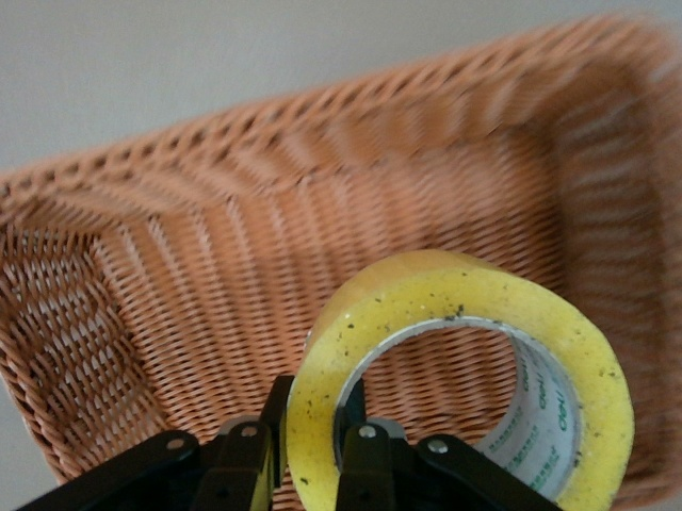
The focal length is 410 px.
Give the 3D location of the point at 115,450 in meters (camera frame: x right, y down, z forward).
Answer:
(-0.141, 0.118, 0.253)

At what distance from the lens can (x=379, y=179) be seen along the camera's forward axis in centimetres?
23.5

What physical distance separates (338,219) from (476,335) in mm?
113

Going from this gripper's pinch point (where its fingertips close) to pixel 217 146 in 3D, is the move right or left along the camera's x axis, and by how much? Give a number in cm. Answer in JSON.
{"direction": "left", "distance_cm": 4.6}

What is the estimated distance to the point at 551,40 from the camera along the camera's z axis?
16.2cm

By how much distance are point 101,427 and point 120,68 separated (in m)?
0.210

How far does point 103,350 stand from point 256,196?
13.5 cm

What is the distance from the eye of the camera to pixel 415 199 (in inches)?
9.35

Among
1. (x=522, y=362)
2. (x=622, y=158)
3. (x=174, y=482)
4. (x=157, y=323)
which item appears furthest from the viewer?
(x=157, y=323)

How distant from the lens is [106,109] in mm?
233

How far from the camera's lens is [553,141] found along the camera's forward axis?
8.73 inches

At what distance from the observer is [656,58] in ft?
0.531

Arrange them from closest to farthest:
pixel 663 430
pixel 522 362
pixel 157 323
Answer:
pixel 522 362, pixel 663 430, pixel 157 323

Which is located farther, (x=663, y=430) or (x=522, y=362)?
(x=663, y=430)

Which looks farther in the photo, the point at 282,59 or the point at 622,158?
the point at 282,59

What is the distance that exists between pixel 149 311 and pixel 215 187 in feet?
0.323

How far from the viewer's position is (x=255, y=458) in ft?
0.348

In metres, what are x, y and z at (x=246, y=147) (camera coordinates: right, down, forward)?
(-0.045, -0.052, 0.189)

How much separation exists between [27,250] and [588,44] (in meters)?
0.287

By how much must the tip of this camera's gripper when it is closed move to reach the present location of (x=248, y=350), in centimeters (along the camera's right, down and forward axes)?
(-5.2, -0.3, 10.4)

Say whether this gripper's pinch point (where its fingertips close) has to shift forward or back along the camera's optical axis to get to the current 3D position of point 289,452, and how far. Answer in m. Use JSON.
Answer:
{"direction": "back", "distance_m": 0.036}

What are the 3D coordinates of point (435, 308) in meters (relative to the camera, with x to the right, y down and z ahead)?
(0.026, 0.014, 0.119)

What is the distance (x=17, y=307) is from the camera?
216 millimetres

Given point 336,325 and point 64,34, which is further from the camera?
point 64,34

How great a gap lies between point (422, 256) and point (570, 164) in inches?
4.76

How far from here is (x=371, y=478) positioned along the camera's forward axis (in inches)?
3.61

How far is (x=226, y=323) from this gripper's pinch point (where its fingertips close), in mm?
120
